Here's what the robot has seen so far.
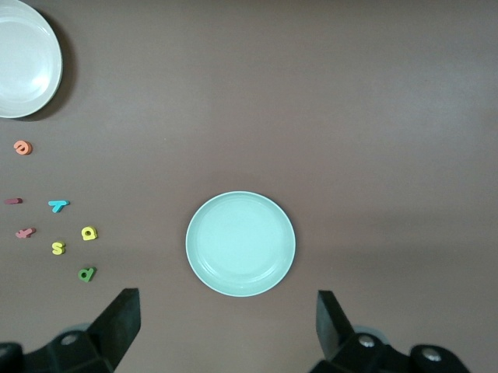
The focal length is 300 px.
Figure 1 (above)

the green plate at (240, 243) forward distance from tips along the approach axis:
392 mm.
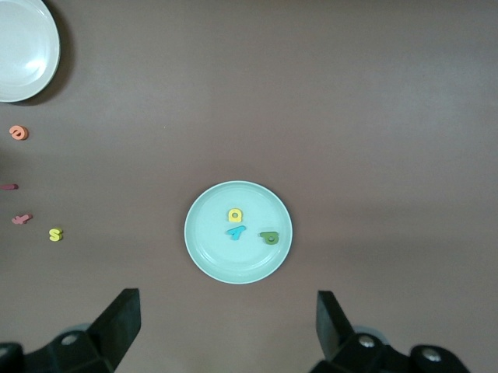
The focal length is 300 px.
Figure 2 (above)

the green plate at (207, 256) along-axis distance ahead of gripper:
404 mm.
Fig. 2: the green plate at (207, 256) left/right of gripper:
Left.
